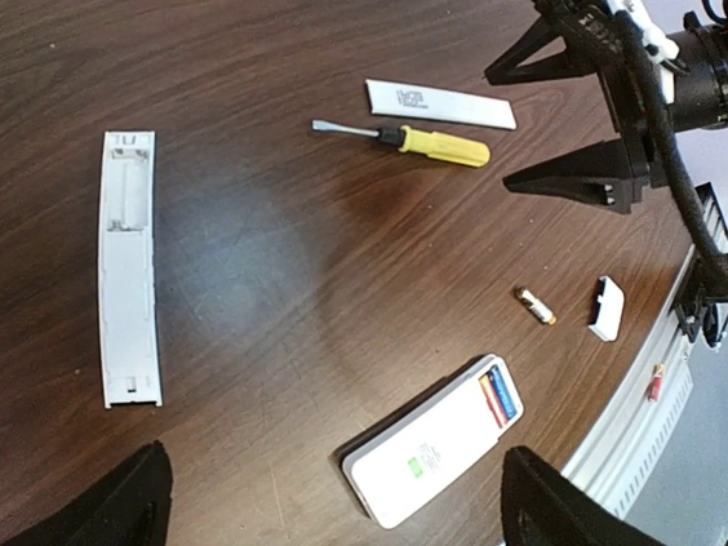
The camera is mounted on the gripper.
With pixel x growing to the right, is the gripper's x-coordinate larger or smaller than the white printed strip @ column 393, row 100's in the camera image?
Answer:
smaller
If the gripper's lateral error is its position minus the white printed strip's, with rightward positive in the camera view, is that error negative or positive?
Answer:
negative
